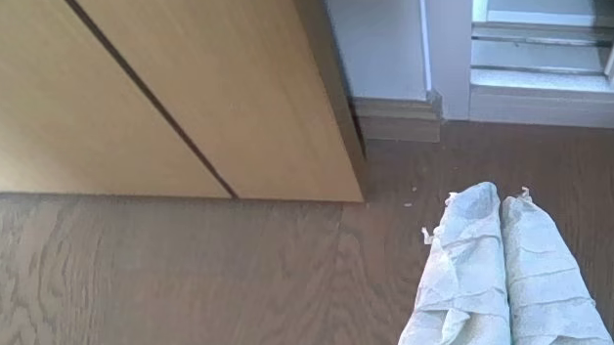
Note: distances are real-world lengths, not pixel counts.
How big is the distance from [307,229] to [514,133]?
0.949 feet

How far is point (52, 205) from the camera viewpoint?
0.86 m

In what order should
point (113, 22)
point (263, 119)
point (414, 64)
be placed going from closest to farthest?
point (113, 22), point (263, 119), point (414, 64)

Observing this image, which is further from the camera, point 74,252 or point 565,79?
point 74,252

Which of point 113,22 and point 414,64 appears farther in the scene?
point 414,64

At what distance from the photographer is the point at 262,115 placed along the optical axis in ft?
1.97

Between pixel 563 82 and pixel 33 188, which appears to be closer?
pixel 563 82

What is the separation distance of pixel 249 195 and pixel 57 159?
8.01 inches

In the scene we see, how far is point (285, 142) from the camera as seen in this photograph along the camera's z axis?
2.119 feet

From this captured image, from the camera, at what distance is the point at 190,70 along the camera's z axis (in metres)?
0.55

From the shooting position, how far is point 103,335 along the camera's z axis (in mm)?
774

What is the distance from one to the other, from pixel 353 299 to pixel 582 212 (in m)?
0.30

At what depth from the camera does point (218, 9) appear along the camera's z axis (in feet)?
1.54

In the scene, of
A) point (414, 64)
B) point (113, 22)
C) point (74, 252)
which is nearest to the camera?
point (113, 22)

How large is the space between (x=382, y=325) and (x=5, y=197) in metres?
0.49

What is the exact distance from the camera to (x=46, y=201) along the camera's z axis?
33.84 inches

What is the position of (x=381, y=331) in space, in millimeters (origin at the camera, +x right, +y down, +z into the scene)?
(86, 182, 715)

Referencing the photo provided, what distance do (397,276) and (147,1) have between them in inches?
16.32

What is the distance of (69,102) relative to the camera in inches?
24.61

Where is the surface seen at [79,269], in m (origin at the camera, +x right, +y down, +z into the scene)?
(-0.263, 0.118, 0.816)

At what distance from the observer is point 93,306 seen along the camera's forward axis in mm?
793

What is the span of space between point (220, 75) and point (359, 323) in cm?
33.1

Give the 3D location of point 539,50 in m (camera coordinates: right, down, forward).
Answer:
(0.284, -0.150, 0.757)
